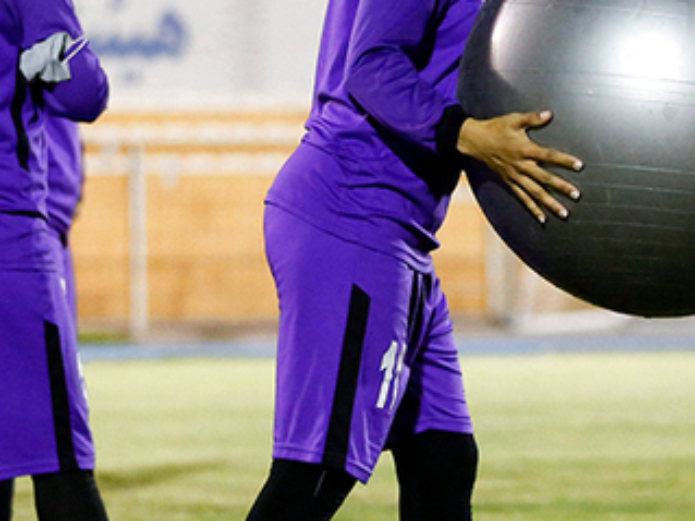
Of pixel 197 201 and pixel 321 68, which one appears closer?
pixel 321 68

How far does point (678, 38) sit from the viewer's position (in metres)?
7.98

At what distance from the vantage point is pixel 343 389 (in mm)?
8229

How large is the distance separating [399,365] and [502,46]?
73 centimetres

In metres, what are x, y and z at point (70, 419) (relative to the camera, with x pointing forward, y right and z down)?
(9.87, -0.69, 0.40)

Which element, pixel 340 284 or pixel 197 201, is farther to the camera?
pixel 197 201

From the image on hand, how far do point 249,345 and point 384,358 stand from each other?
33180mm

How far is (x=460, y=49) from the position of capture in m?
8.46

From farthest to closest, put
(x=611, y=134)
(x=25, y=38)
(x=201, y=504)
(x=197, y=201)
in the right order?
1. (x=197, y=201)
2. (x=201, y=504)
3. (x=25, y=38)
4. (x=611, y=134)

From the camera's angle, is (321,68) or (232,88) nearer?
(321,68)

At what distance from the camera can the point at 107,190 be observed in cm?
4750

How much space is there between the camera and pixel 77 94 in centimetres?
981

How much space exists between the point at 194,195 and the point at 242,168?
1.70m

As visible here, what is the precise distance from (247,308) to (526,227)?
129 ft

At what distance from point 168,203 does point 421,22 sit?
126 ft

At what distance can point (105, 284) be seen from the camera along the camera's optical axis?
4688 centimetres

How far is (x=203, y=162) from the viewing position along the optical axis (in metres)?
47.7

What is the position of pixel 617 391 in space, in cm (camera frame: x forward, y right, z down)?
(3044, 208, 101)

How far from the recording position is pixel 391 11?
8041 mm

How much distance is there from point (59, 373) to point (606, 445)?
12.7 metres

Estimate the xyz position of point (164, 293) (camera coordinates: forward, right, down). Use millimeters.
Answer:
(47203, -2177, 389)

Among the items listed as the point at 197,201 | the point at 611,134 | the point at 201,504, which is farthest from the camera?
the point at 197,201

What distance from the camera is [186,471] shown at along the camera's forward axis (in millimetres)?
20051
